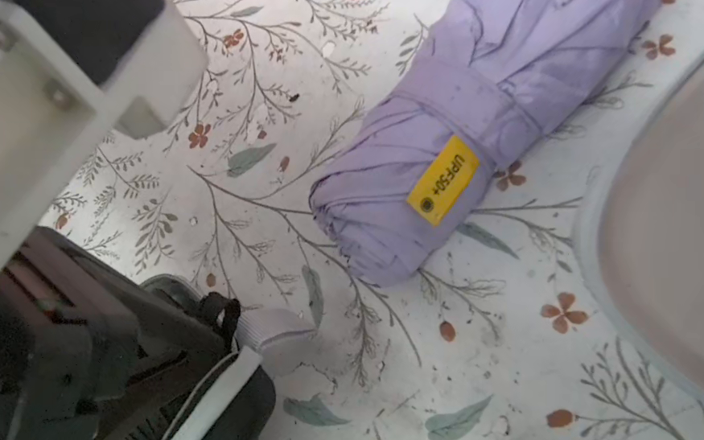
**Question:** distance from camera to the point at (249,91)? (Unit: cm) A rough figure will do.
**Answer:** That's 34 centimeters.

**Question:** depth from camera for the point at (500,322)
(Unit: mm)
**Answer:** I'd say 209 millimeters.

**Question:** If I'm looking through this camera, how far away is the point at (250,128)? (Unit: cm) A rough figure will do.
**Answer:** The depth is 33 centimeters.

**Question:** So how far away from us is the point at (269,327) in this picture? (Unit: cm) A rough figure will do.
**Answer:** It's roughly 22 centimeters from the lens.

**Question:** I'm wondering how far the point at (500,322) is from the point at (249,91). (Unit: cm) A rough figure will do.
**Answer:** approx 21 centimeters

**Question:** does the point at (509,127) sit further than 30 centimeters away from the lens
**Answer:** No.

